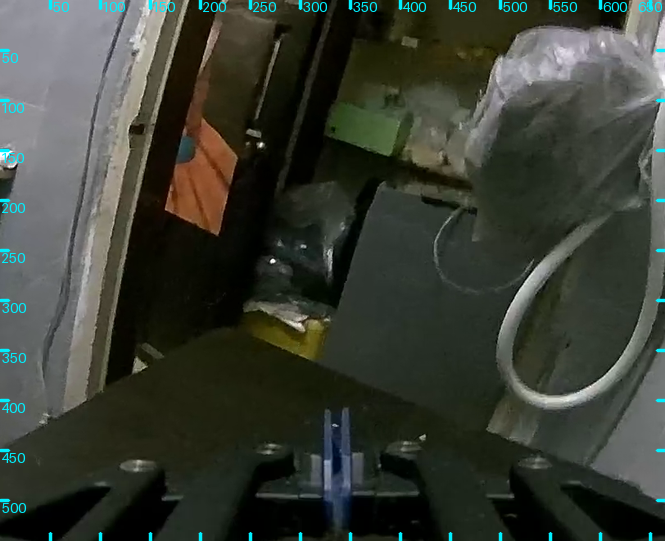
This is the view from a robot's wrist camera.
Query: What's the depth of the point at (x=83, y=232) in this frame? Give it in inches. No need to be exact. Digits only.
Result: 38
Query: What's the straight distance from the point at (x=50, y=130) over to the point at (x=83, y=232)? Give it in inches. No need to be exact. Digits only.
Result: 7
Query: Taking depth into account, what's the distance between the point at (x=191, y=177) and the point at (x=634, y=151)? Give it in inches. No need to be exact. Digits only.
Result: 55
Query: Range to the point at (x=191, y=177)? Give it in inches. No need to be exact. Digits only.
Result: 70
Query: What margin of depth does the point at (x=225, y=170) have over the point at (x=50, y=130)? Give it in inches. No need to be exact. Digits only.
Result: 30
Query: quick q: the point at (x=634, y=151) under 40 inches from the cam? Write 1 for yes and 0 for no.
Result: 1
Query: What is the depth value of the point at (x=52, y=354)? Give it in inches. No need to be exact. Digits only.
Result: 41
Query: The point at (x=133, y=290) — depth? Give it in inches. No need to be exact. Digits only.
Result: 43
